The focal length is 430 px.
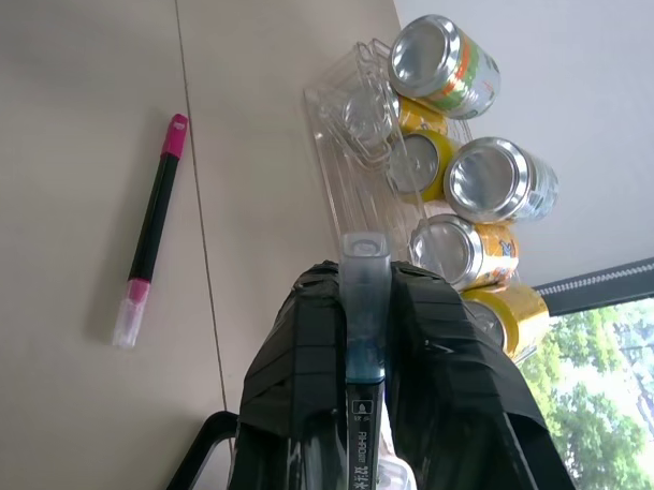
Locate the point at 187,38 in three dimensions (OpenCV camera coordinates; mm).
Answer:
(-102, -151, 301)

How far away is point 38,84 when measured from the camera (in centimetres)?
21.0

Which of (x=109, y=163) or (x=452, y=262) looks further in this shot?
(x=452, y=262)

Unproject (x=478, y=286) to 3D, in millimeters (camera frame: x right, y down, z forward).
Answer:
(118, 33, 330)

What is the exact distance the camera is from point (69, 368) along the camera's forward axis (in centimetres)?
18.2

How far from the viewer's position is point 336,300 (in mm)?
81

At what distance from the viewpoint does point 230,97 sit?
1.035 ft

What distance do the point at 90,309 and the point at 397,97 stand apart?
0.258 meters

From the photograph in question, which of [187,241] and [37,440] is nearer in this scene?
[37,440]

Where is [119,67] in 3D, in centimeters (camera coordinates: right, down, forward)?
(-12.6, -10.9, 25.1)

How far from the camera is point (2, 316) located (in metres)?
0.170

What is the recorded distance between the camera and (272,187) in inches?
12.59

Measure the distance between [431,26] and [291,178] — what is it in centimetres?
15.3

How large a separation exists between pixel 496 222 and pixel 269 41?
25.3 cm

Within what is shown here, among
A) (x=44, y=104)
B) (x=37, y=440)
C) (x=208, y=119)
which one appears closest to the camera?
(x=37, y=440)

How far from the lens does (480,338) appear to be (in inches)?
2.64

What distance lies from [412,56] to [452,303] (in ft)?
0.924

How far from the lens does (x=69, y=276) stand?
19.4 centimetres

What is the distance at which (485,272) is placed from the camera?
323 millimetres

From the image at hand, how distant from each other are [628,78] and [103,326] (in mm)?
704

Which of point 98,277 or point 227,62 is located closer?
point 98,277

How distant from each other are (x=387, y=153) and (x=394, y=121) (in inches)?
1.01

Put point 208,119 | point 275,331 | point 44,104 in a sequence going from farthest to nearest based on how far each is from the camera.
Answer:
point 208,119 → point 44,104 → point 275,331
